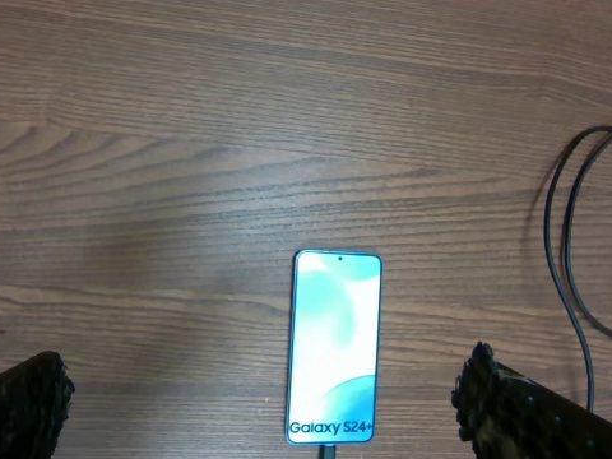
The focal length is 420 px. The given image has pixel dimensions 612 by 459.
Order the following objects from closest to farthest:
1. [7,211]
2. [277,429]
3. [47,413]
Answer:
[47,413] → [7,211] → [277,429]

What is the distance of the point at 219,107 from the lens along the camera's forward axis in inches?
13.21

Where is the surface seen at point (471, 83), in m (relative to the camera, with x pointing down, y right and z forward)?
(-0.134, 0.151, 0.394)

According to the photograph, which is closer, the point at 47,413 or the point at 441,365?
the point at 47,413

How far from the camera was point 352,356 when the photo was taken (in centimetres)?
34.9

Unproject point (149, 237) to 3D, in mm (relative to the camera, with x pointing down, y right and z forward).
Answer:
(7, -124, 318)

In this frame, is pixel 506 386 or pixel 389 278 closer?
pixel 506 386

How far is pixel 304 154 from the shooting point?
352 millimetres

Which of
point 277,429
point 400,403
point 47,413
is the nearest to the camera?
point 47,413

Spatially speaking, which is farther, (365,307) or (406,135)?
(406,135)

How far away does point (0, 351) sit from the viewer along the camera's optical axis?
0.288m

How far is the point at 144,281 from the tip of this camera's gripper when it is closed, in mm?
251

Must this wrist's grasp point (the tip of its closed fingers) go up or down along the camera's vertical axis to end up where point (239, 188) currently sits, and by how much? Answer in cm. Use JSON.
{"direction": "up", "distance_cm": 6.8}

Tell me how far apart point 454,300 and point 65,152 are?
0.350 metres

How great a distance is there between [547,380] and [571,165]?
0.677ft

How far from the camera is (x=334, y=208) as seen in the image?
35.7 centimetres

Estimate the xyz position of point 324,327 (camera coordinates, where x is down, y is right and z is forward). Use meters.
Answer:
(0.080, 0.015, 0.344)

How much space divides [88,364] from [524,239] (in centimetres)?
39.5

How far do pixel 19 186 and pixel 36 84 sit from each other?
80 millimetres

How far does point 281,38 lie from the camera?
350 millimetres

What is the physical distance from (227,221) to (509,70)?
0.985 ft

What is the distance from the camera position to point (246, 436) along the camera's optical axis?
0.333m

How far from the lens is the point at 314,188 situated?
35.3cm

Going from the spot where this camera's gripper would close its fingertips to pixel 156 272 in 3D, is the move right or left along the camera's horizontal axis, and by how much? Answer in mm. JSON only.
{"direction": "left", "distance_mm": 109}

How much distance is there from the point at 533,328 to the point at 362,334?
0.173 m

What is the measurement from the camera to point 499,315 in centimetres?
39.5

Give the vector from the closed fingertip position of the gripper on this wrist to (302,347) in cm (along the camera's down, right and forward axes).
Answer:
(6.2, 0.6, 24.5)
